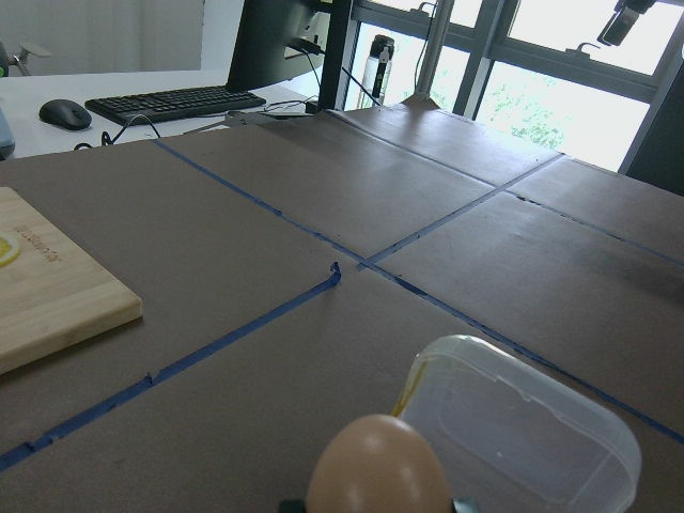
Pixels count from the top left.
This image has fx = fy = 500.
Between the surface at [169, 368] and the surface at [469, 469], which is at greater depth? -> The surface at [169, 368]
Depth to the surface at [56, 215], please. In m, please. -> 0.509m
is the surface at [173, 128] nearer to camera compared to the surface at [343, 492]
Write 1 for yes and 0 for no. -> 0
What is the depth value of the surface at [315, 359], in m? -> 0.401m
How far is the surface at [446, 311] from where the picture was taken, in m? -> 0.498m
Say how far the surface at [315, 359] is from the surface at [169, 368]. In m, please. -> 0.112m
Estimate the true distance between the surface at [343, 492] and the surface at [446, 311]. In m, please. -> 0.367m
